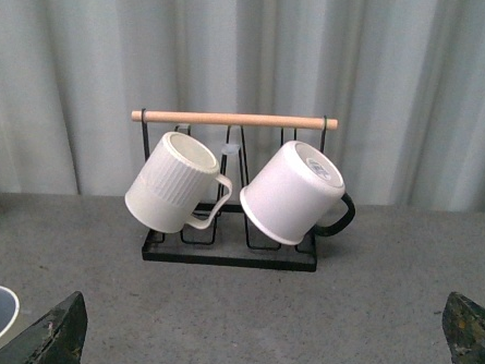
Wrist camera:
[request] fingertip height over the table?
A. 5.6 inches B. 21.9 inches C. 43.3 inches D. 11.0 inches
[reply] D
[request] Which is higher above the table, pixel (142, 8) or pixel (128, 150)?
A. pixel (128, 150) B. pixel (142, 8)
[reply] B
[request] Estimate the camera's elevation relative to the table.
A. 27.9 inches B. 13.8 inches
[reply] B
